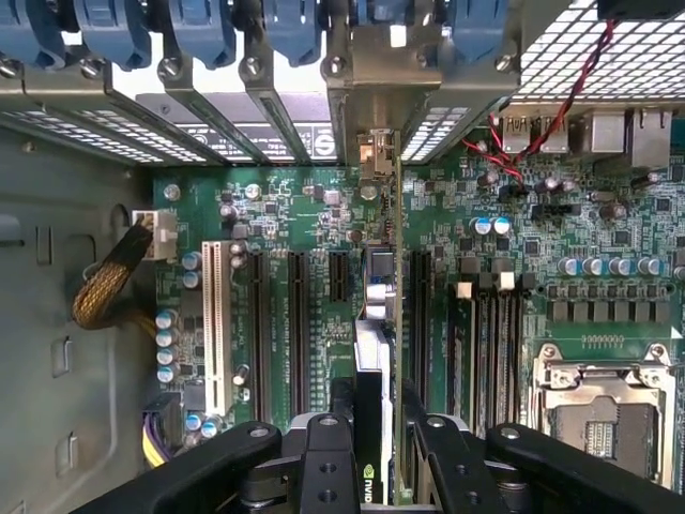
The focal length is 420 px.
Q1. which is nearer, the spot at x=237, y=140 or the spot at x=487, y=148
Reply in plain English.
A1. Out of the spot at x=237, y=140 and the spot at x=487, y=148, closest to the camera is the spot at x=237, y=140.

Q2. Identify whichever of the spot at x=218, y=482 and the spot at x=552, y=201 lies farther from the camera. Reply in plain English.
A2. Between the spot at x=218, y=482 and the spot at x=552, y=201, the object deeper in the scene is the spot at x=552, y=201.

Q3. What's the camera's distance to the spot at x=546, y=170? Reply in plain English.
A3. The spot at x=546, y=170 sits 8.1 in from the camera.

